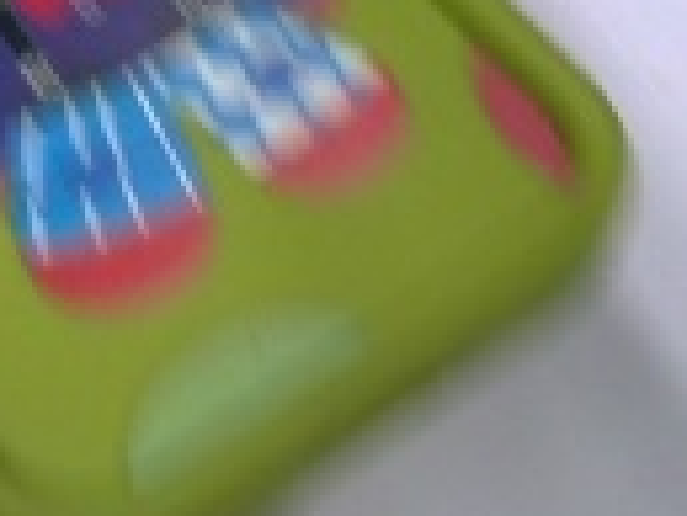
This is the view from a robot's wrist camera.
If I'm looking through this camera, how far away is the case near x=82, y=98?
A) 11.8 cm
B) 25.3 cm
A
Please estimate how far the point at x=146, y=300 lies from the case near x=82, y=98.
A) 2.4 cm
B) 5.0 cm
A
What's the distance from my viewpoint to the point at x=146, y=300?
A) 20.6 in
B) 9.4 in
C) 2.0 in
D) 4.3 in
D
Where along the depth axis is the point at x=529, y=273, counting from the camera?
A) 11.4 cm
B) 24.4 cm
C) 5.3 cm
A
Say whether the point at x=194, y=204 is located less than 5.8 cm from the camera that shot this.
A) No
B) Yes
A
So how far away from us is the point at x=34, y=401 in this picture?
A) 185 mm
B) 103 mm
B
